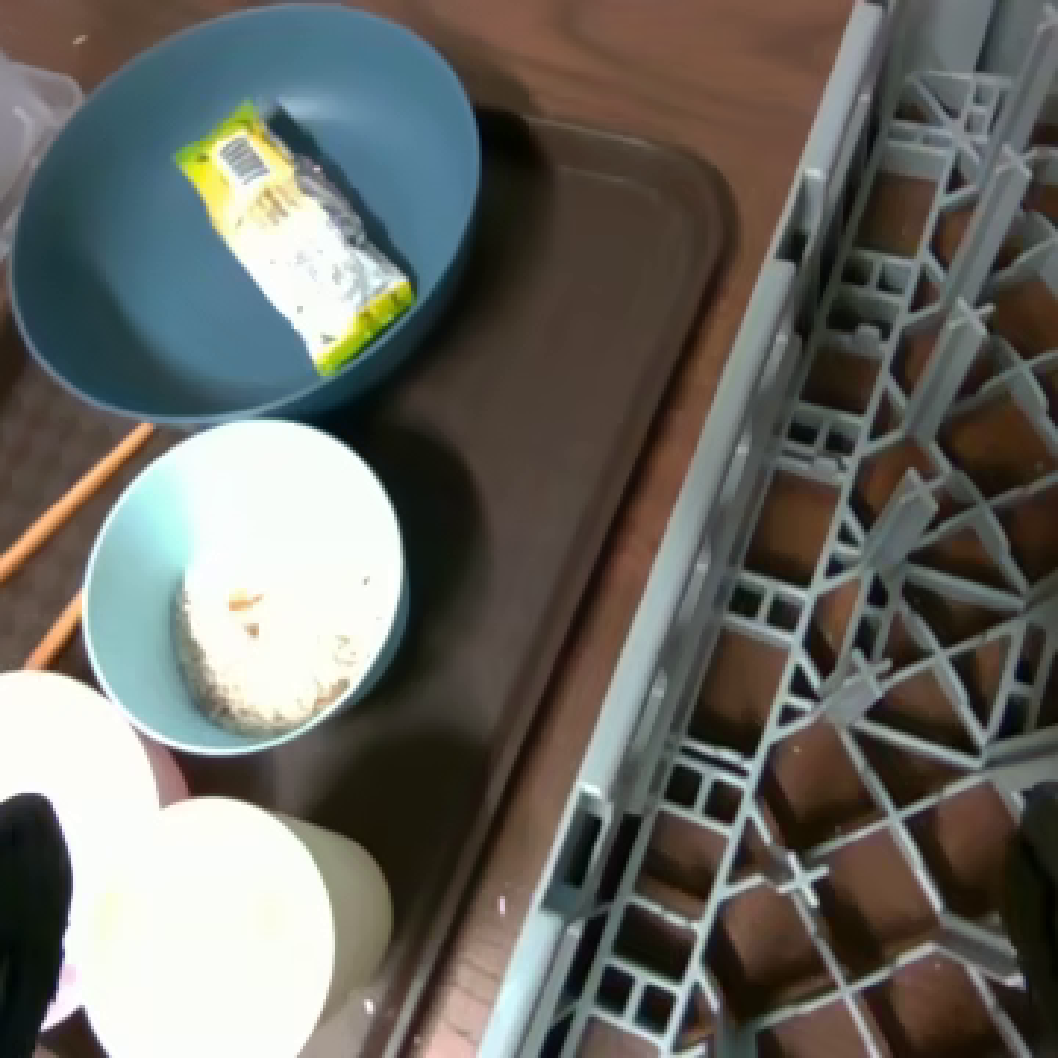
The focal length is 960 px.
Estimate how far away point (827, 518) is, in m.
0.340
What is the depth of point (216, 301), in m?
0.424
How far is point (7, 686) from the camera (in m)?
0.332
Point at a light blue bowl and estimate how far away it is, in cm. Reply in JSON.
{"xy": [257, 495], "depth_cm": 36.4}
